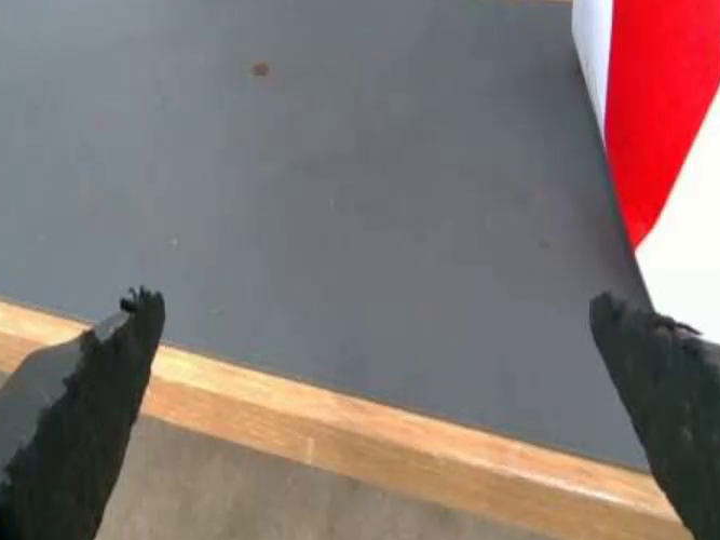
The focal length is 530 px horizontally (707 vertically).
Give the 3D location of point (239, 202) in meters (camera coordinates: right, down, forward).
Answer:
(-0.072, -0.030, 0.315)

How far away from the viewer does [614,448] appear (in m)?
0.21

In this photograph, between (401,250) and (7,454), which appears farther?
(401,250)

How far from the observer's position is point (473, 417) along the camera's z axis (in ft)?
0.72

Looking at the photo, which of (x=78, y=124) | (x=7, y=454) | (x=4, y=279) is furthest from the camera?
(x=78, y=124)

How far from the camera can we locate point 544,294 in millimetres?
270

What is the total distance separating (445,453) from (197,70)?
32.2 cm

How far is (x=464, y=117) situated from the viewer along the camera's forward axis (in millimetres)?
388

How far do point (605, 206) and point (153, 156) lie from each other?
0.929 feet

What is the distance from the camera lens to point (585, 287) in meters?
0.27

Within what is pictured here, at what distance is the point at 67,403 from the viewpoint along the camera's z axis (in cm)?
8.9

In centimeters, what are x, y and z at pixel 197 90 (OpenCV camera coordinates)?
(-12.4, -10.2, 40.2)

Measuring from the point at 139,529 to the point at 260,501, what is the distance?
0.24 m

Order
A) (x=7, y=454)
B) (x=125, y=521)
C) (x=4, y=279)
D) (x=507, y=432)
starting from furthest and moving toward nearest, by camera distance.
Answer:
(x=125, y=521), (x=4, y=279), (x=507, y=432), (x=7, y=454)

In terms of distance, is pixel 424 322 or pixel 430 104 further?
pixel 430 104

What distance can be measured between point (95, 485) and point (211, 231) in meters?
0.21

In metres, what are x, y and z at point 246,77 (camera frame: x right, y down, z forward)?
(-0.089, -0.112, 0.417)

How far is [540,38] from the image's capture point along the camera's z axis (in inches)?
18.93

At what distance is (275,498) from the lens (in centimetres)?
107.2

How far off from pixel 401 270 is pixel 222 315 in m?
0.09

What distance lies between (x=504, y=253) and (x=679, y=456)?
0.19m

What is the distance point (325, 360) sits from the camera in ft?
0.78

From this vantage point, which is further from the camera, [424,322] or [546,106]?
[546,106]
